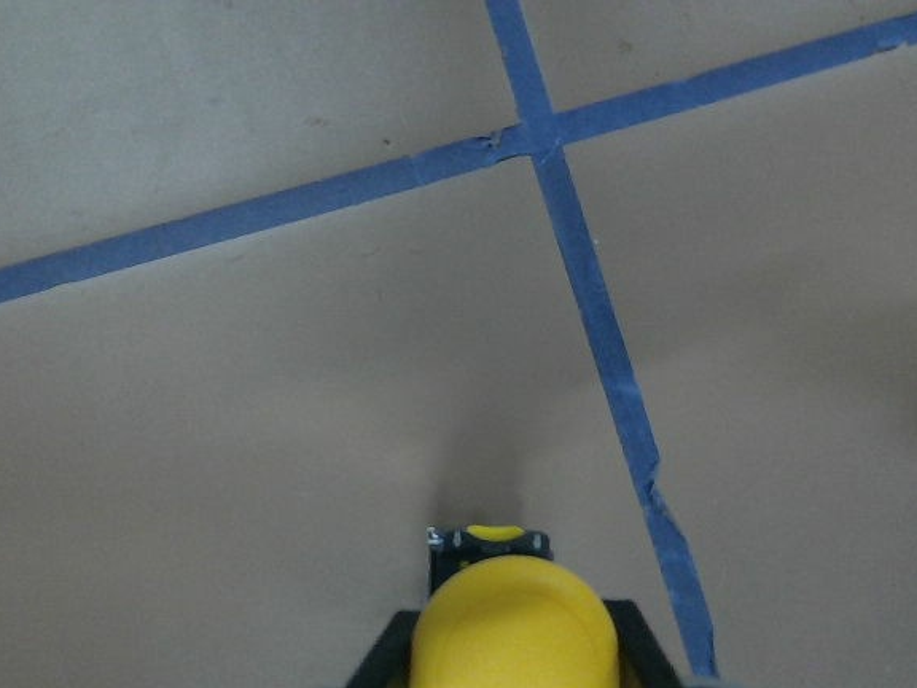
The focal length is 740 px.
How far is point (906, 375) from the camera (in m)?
0.225
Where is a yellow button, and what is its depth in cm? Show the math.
Position in the image: (516, 676)
Edge pixels: (413, 660), (616, 660)
Size in the image = 616 − 413 = 203 px
Physical size ≈ 3.8 cm
Distance = focal length × physical size / size in the image = 740 × 3.8 / 203 = 13.9 cm
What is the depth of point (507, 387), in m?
0.222
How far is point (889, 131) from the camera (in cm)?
23.0
